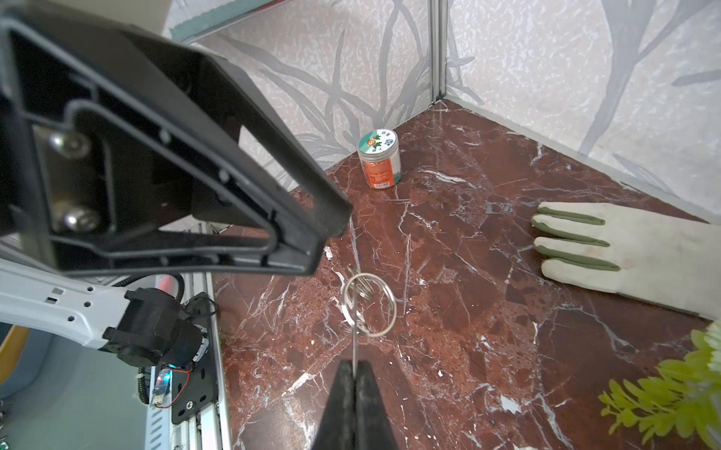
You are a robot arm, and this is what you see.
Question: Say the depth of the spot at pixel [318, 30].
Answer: Approx. 0.534 metres.

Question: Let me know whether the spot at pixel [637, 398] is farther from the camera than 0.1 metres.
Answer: Yes.

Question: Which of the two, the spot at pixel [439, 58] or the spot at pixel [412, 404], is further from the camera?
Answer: The spot at pixel [439, 58].

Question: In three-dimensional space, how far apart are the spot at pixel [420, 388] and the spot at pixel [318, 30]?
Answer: Approx. 0.639 metres.

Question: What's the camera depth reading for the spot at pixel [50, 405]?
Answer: Approx. 0.463 metres.

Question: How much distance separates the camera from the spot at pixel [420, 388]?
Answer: Approx. 0.328 metres.

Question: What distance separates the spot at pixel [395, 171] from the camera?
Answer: Approx. 0.533 metres.

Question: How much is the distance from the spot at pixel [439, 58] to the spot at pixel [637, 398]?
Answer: Approx. 0.714 metres.

